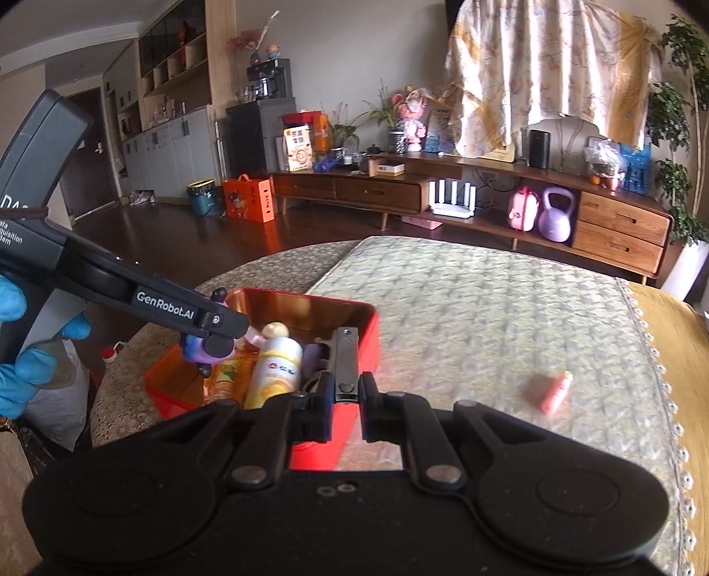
Query: distance from camera to the surface at (461, 425)?
Result: About 0.08 metres.
Query: The quilted mat at pixel (488, 310) and the red tin at pixel (310, 305): distance?
Result: About 0.24 metres.
Query: what is distance between the surface at (520, 211) and the yellow-labelled bottle at pixel (277, 368)
Result: About 1.56 metres.
Query: How much depth separates the metal nail clipper at pixel (345, 358) from the yellow-labelled bottle at pixel (277, 368)?
Result: About 0.14 metres.
Query: How do the surface at (520, 211) and the red tin at pixel (310, 305) compare, which is closer to the camera?
Result: The red tin at pixel (310, 305).
